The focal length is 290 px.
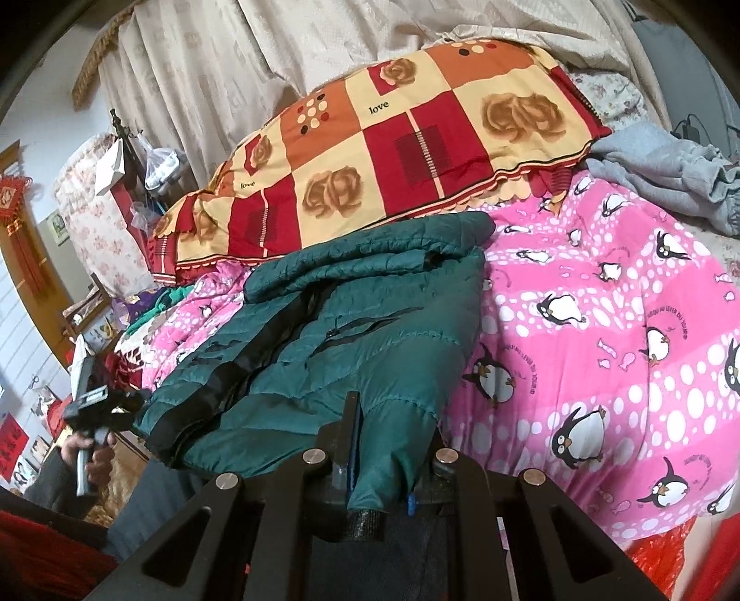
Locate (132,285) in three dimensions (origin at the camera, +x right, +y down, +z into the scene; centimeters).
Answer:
(-147.7, -26.1, 128.3)

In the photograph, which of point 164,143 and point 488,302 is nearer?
point 488,302

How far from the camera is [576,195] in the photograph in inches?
14.56

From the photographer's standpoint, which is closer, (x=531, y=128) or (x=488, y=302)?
(x=488, y=302)

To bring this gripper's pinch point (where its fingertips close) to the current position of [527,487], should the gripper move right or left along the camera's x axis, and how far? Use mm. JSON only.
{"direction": "right", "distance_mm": 41}

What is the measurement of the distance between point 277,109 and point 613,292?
1.216 metres

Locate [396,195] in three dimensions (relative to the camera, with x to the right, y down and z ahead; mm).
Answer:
(56, -310, 620)

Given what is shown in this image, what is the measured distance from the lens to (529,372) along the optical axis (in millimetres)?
213

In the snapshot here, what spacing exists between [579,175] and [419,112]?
40.5 centimetres

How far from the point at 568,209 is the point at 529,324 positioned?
33.3cm

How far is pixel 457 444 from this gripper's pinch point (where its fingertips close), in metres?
0.125

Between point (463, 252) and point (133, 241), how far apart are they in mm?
1749

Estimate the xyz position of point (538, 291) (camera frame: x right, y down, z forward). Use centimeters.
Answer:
(18.2, -4.0, 27.5)

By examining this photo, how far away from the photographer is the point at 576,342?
0.206 metres

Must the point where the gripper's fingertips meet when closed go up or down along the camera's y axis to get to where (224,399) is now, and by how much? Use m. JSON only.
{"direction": "down", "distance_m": 0.034}

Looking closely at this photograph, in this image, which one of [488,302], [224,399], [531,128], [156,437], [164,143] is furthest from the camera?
[164,143]

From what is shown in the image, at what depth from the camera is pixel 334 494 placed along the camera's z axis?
6.7 centimetres

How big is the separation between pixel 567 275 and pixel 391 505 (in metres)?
0.327

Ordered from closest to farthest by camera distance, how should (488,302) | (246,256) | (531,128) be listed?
1. (488,302)
2. (531,128)
3. (246,256)

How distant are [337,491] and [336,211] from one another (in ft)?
2.385

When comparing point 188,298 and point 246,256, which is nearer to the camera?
point 188,298

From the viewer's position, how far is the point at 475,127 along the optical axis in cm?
49.7

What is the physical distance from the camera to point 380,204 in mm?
642

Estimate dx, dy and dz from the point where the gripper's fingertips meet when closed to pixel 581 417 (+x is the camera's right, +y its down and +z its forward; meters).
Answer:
(0.160, 0.033, 0.039)

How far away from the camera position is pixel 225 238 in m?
0.793

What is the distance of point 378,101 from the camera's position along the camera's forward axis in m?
0.581

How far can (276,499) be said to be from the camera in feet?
0.197
